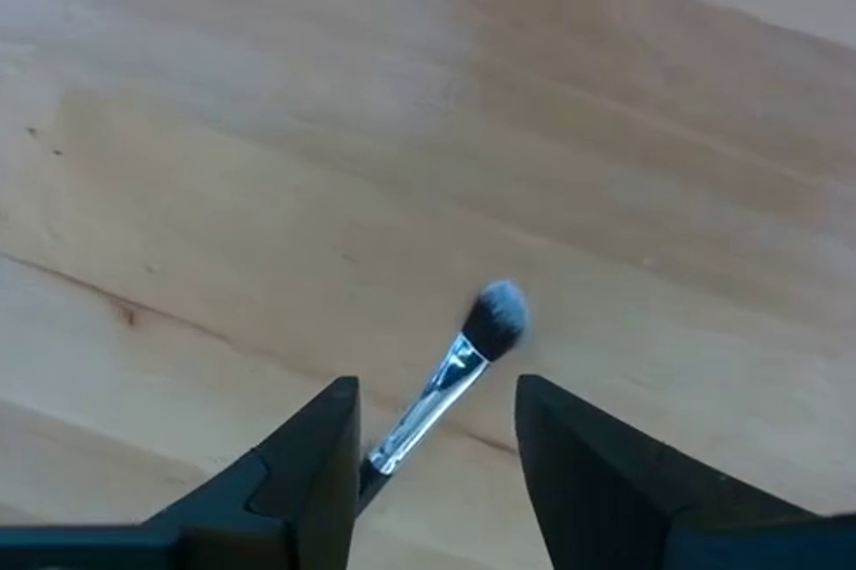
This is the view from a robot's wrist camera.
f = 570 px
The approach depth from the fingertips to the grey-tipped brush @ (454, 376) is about 1.7 centimetres.
